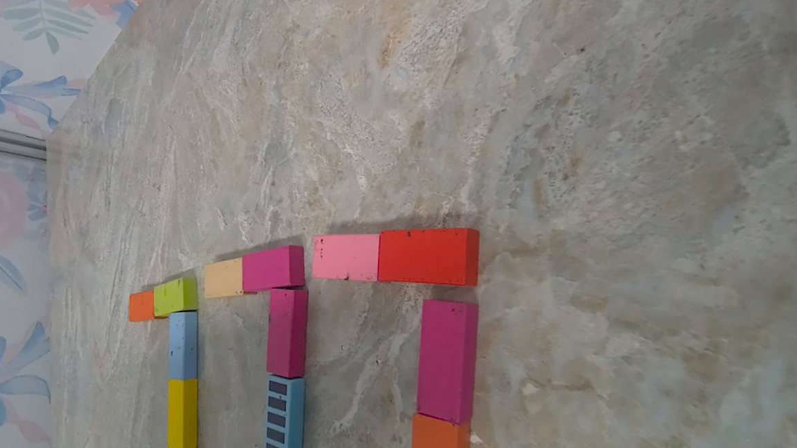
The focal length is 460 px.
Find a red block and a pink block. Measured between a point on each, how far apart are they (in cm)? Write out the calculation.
Red block: pixel (423, 256), depth ≈ 27.2 cm
Pink block: pixel (446, 376), depth ≈ 25.9 cm
Difference across the image ≈ 6.4 cm
Depth difference = 27.2 - 25.9 = 1.3 cm
Straight-line distance = √(difference across the image² + depth difference²) = √(6.4² + 1.3²) = 6.5 cm
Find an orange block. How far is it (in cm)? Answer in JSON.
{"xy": [441, 442], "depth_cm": 25.8}
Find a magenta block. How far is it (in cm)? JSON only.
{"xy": [285, 351], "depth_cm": 34.8}
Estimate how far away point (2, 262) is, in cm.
79.4
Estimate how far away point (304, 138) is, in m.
0.372
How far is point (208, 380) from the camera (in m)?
0.438
